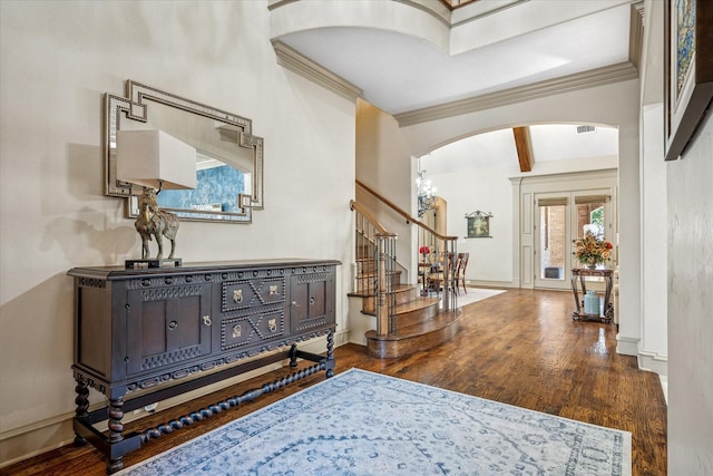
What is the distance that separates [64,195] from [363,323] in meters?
3.01

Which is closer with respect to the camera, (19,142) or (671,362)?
(671,362)

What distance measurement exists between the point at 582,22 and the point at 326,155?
2.65 meters

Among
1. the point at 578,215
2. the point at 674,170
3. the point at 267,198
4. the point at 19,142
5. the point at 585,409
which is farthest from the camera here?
the point at 578,215

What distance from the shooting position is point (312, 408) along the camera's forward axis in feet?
8.66

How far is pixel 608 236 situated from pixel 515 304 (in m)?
3.56

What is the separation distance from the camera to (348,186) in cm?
455

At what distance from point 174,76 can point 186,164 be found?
34.9 inches

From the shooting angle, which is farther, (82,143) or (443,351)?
(443,351)

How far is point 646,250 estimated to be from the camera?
3471 millimetres

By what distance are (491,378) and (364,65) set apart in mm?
3305

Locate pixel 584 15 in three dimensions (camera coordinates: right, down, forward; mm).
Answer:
(1936, -1893, 3234)

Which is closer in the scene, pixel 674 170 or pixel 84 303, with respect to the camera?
pixel 674 170

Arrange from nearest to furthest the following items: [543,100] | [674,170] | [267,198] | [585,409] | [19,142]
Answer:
[674,170], [19,142], [585,409], [267,198], [543,100]

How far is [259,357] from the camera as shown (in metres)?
3.32

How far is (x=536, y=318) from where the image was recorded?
5.84 metres

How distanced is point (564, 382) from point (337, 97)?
3639 mm

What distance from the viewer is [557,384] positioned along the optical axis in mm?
3105

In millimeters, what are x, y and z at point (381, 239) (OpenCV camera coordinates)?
(264, 12, 4008)

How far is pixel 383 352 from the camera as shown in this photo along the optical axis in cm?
384

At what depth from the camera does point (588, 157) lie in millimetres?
8844

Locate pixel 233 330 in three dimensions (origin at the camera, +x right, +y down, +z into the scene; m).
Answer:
(-0.81, 0.61, 2.50)

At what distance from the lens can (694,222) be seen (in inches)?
34.6
